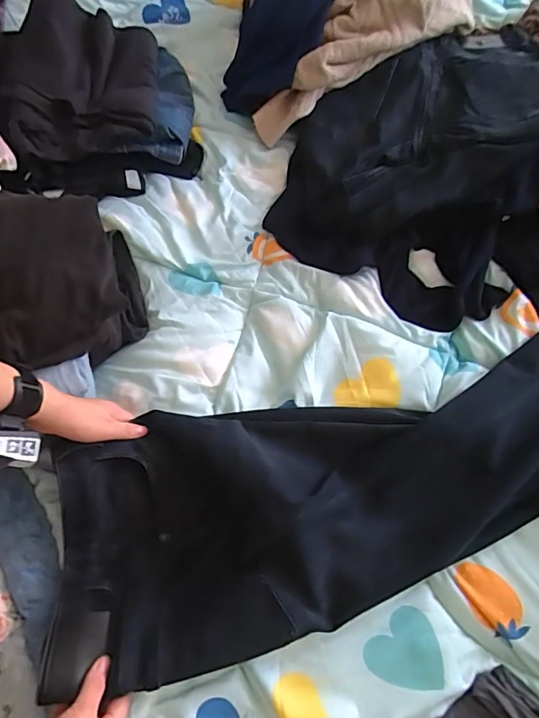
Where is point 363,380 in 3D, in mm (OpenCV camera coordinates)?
(127, 29, 663)

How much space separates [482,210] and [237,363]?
0.41 m

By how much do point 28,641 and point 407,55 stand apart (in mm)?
962

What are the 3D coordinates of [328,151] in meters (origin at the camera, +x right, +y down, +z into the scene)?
(0.091, -0.321, 0.763)

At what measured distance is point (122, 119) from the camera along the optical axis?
0.71m

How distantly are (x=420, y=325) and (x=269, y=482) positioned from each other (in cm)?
31.7

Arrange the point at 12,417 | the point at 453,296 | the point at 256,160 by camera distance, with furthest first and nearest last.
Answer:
the point at 256,160, the point at 453,296, the point at 12,417

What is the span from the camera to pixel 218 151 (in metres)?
0.82

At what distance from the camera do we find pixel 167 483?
577mm

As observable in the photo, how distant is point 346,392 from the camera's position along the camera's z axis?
0.66 m

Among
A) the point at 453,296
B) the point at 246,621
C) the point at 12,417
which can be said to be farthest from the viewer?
the point at 453,296

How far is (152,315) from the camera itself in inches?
27.61

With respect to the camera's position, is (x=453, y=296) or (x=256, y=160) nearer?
(x=453, y=296)

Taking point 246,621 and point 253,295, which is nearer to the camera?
point 246,621

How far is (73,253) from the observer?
0.55 m

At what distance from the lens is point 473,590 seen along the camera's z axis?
0.57m

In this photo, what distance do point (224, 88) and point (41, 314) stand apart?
553 mm

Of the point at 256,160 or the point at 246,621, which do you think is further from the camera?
the point at 256,160

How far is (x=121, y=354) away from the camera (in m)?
0.68

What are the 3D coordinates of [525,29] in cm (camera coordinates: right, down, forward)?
(41.1, -52.9, 80.3)

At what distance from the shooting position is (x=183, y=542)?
0.57 metres

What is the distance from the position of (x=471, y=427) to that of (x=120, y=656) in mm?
476

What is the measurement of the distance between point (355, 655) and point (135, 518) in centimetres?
29.2
